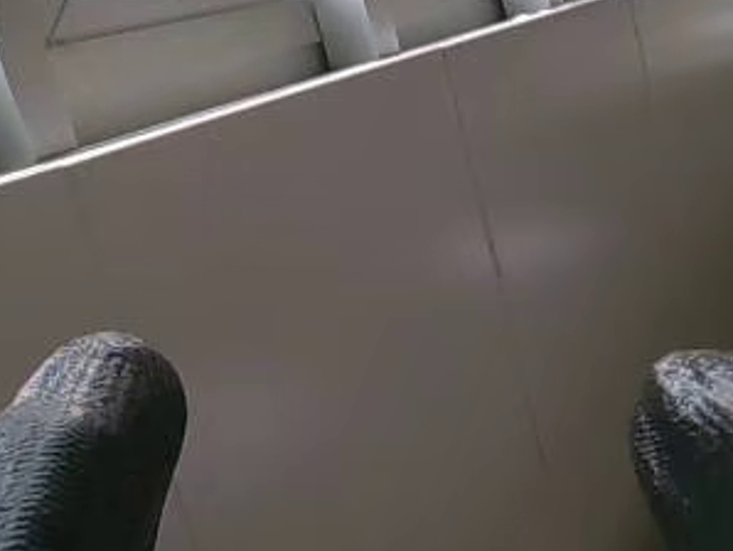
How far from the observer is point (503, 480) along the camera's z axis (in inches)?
17.71

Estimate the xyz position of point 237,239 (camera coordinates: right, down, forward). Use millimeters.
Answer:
(-44, -12, 336)

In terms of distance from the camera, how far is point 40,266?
0.279 meters

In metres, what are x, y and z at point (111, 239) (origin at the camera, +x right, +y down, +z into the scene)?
(-0.076, -0.011, 0.298)

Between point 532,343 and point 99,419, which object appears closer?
point 99,419

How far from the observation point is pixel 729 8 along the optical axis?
2.388ft

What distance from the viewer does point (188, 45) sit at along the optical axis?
0.441 meters

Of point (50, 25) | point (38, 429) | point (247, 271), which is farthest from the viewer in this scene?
point (50, 25)

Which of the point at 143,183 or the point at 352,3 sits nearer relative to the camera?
the point at 143,183

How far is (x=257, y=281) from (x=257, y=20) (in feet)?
0.596

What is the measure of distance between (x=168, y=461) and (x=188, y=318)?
0.721 feet

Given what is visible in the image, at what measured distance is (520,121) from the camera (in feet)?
1.568

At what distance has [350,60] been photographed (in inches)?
19.62

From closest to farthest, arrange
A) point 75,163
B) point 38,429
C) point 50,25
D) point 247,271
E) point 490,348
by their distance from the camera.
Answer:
point 38,429 → point 75,163 → point 247,271 → point 50,25 → point 490,348

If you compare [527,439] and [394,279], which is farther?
[527,439]

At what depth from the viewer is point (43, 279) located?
27.9 centimetres

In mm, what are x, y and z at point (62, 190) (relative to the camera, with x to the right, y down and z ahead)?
(-88, -24, 287)

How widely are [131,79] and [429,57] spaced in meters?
0.126

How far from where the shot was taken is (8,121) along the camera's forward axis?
0.345m

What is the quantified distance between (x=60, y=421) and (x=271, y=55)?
41.5 centimetres

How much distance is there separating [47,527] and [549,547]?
1.434 feet

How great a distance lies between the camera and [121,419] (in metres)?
0.090

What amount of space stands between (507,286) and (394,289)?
3.23 inches
